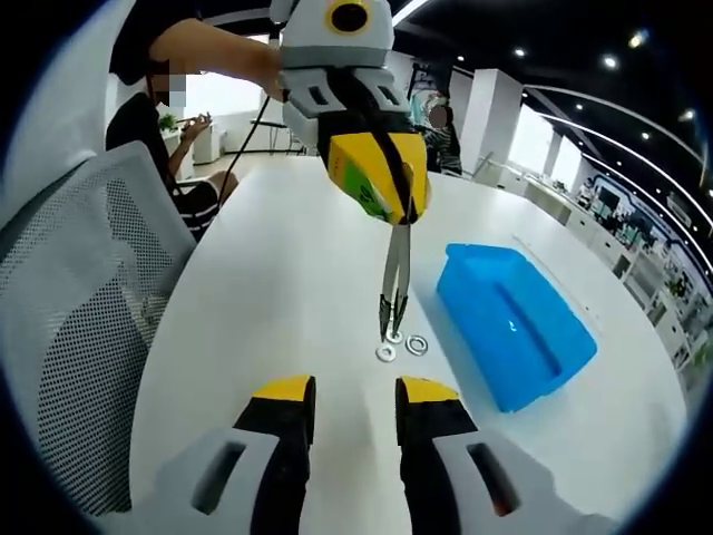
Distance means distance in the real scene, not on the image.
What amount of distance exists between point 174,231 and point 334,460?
27.8cm

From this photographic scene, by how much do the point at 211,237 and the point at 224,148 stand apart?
183.56 inches

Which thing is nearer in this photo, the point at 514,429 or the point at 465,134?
the point at 514,429

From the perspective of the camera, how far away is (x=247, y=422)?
0.065 m

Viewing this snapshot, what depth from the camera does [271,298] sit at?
200mm

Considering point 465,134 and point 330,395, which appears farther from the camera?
point 465,134

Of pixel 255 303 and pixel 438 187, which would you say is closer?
pixel 255 303

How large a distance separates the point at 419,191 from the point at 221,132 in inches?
190.11

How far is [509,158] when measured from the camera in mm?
3816

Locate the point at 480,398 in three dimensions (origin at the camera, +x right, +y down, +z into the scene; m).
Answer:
(0.096, 0.099, 0.147)

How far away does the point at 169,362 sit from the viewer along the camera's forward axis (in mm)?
126

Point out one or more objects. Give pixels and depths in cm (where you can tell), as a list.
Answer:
- washers (417,344): 18.5 cm
- mesh chair (78,301)

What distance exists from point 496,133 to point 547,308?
14.615ft

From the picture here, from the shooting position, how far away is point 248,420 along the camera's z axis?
0.219 ft

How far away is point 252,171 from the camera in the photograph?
49.6 centimetres

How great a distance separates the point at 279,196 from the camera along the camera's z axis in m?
0.382

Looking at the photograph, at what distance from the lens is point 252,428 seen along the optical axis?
6.3cm

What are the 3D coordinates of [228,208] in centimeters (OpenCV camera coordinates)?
(-20.4, -10.0, 32.5)
